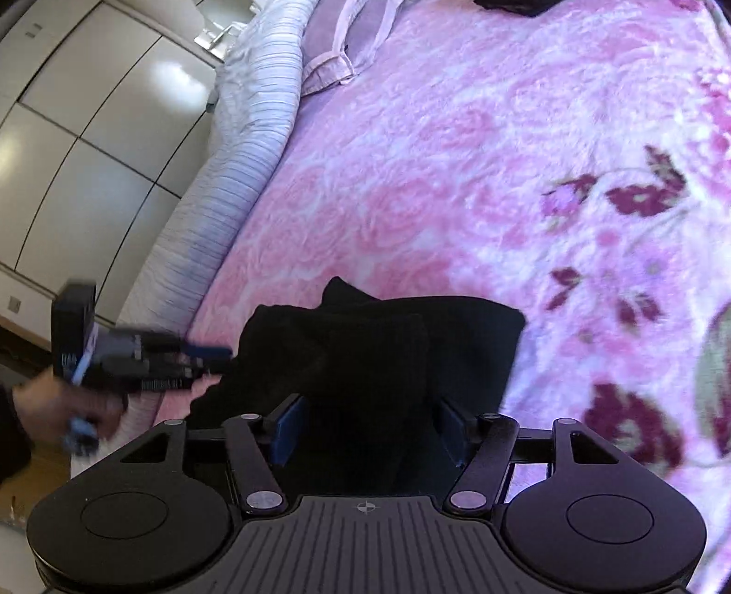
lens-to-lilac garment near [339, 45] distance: 0.628 m
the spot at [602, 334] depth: 0.156 m
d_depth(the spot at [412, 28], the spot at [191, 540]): 0.533 m
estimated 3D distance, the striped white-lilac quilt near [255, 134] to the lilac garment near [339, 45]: 0.281 m
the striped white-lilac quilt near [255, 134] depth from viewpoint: 0.685 m
